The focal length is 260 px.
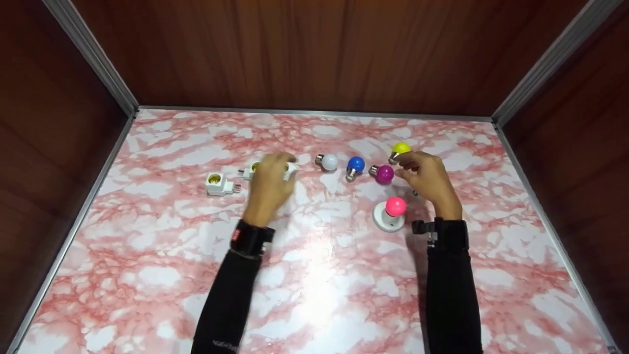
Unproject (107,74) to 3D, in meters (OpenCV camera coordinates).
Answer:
(-0.555, -0.286, 0.710)

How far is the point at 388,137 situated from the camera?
0.773 meters

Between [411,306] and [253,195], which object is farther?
[411,306]

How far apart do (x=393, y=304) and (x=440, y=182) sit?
264mm

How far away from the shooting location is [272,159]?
0.495 metres

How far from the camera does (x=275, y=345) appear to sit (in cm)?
48.2

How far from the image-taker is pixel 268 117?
2.613 ft

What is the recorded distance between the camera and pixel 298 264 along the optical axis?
0.562 metres

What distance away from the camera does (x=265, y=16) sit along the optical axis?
24.37 inches

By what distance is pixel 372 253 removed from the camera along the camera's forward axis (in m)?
0.580

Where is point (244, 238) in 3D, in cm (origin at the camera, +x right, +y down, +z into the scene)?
(-11.2, 10.2, 44.4)

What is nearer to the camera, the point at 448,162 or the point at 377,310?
the point at 377,310

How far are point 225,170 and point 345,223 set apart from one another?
34.0 centimetres

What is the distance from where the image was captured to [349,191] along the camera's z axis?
0.667 m

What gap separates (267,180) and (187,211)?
0.265 meters

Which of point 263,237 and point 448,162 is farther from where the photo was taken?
point 448,162

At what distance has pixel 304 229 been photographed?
604 millimetres

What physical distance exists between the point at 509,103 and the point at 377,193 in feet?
1.751

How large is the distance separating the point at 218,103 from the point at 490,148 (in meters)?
0.843

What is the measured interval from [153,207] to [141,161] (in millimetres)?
154

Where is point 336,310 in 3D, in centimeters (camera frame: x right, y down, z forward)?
(5.4, 26.1, 51.6)

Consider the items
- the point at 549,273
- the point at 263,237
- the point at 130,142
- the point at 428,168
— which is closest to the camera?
the point at 263,237

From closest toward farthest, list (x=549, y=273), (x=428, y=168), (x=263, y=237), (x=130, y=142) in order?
(x=263, y=237) < (x=428, y=168) < (x=549, y=273) < (x=130, y=142)
